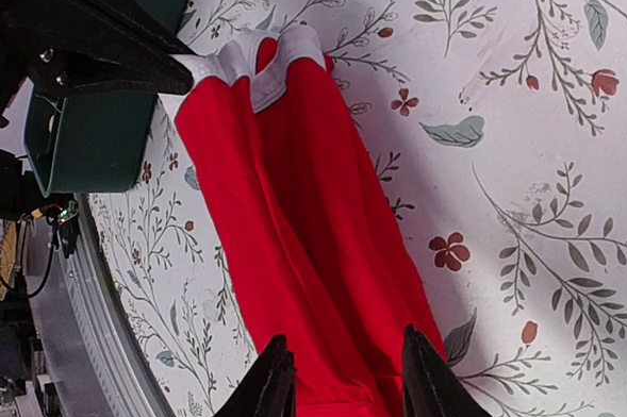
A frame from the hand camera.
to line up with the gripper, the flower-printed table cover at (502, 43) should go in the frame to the left.
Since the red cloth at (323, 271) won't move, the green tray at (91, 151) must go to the right in the image to meet it.
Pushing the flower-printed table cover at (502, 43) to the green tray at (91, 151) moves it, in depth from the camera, farther
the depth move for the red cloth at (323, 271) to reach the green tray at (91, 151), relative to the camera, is farther
